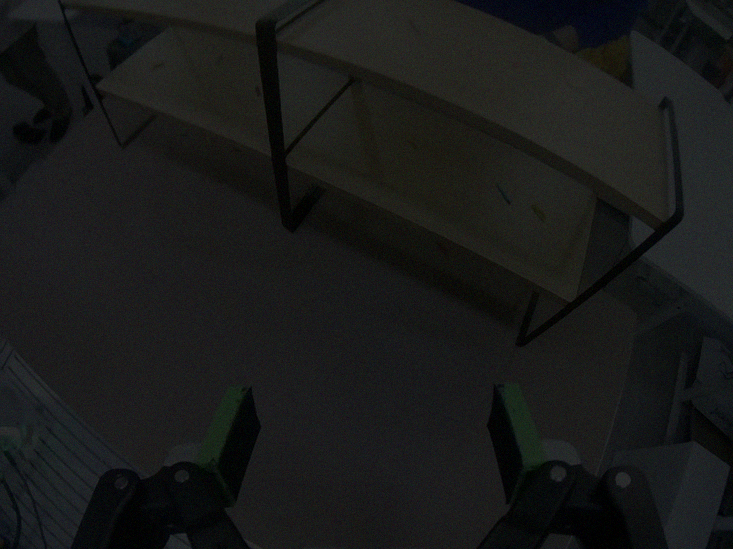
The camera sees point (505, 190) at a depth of 512 millimeters.
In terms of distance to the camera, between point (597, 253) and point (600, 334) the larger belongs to point (597, 253).
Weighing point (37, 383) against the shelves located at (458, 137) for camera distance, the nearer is the shelves located at (458, 137).
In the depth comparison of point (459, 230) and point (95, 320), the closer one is point (459, 230).
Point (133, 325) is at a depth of 559 millimeters.
